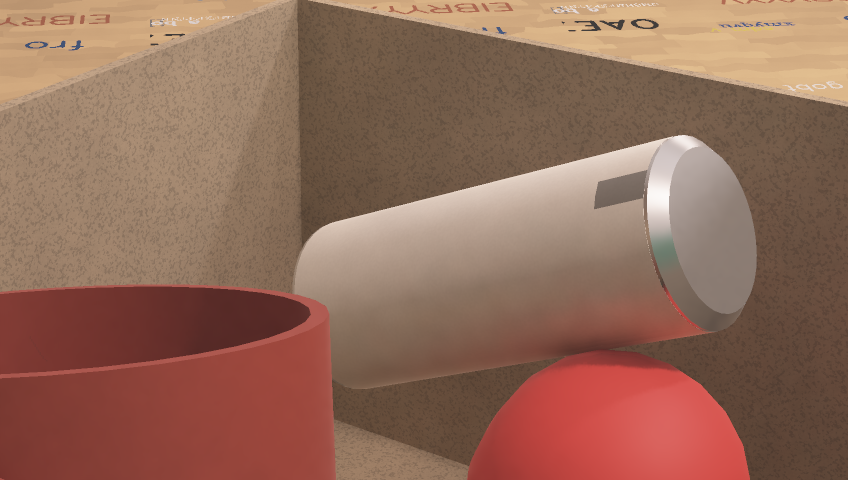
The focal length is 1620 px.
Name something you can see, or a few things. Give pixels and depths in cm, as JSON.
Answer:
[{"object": "can", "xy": [536, 266], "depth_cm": 43.1}]

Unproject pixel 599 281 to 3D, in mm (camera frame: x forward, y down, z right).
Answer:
(421, 11, 46)

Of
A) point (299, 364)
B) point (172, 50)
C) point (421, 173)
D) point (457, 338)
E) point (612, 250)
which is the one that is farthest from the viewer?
point (421, 173)

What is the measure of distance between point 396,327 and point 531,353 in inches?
1.60

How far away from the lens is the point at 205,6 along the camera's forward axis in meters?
1.160

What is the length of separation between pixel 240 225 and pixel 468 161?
85 millimetres

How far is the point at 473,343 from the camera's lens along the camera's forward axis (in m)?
0.455

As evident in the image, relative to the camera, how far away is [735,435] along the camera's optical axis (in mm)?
432

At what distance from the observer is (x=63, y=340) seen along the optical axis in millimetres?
306

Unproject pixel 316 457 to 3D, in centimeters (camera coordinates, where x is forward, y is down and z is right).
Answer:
(25.3, 3.4, -1.7)

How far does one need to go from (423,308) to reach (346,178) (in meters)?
0.139

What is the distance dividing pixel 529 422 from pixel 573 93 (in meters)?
0.142

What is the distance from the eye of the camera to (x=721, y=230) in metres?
0.430

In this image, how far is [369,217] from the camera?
0.487 m

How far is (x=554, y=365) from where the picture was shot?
438mm

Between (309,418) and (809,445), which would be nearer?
(309,418)

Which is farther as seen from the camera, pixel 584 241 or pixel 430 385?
pixel 430 385

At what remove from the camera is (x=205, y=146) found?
1.790ft
